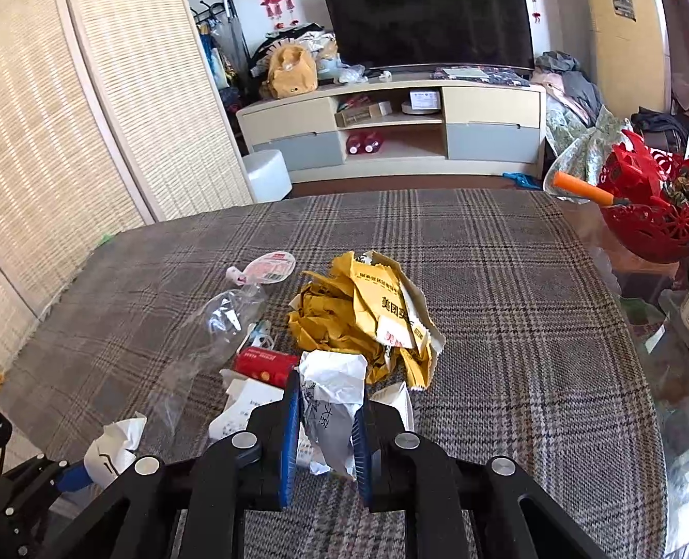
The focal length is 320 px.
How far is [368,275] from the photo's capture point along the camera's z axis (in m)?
0.236

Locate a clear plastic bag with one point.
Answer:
(219, 320)

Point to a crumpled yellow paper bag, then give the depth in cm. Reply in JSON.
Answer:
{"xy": [364, 310], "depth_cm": 21.6}

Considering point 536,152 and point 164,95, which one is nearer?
point 164,95

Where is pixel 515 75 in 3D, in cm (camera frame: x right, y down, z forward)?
(84.8, -101.2, 115.2)

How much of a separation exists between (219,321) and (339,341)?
0.111 m

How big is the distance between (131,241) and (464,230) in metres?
0.670

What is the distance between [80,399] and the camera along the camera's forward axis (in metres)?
0.280

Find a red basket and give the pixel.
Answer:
(652,212)

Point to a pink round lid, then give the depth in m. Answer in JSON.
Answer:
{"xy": [271, 266], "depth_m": 0.381}

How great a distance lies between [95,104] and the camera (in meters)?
0.531

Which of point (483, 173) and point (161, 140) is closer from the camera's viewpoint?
point (161, 140)

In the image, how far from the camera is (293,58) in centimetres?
127.1

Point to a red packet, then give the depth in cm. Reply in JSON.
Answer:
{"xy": [265, 364], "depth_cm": 23.8}

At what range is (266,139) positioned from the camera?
1.483 metres

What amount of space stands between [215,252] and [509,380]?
43.4 cm

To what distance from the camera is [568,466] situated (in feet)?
0.526

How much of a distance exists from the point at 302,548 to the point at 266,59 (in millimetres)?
1825

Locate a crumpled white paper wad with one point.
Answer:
(333, 403)

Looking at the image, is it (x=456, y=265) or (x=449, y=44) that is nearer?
(x=456, y=265)

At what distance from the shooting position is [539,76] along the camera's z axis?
116.5cm

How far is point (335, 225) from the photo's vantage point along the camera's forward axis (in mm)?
458

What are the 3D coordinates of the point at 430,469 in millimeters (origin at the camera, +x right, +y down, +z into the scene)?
(20, 42, 61)
